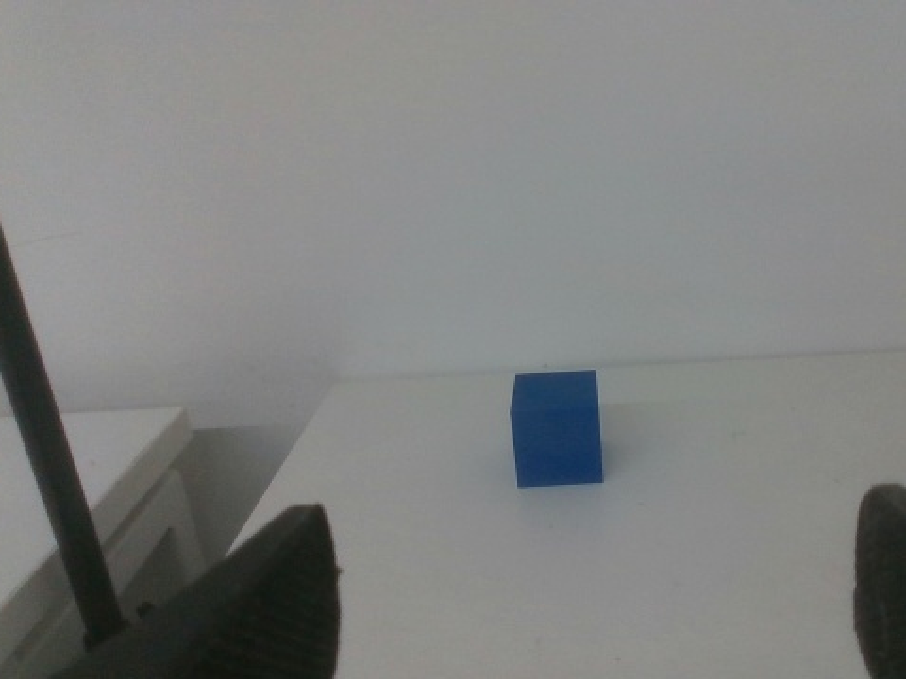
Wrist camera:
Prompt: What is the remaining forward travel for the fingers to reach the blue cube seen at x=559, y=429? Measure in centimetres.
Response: 34.2 cm

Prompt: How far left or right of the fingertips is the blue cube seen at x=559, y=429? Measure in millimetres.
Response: left 12 mm

